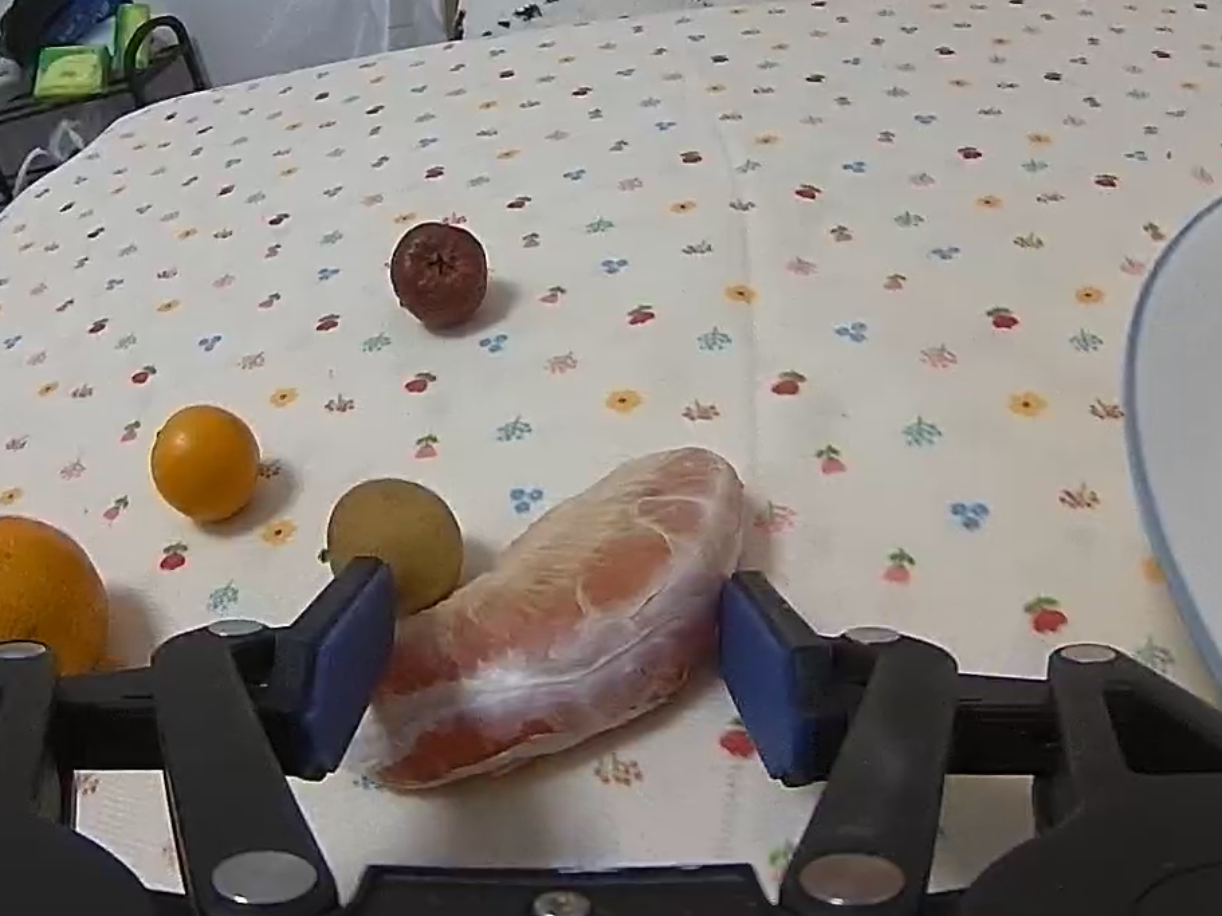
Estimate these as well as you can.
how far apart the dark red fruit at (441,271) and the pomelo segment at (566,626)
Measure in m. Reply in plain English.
As the crow flies, the dark red fruit to the pomelo segment is 0.134 m.

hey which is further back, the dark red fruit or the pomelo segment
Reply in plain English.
Of the dark red fruit and the pomelo segment, the one farther from the camera is the dark red fruit.

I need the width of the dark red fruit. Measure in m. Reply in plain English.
The true width of the dark red fruit is 0.028 m.

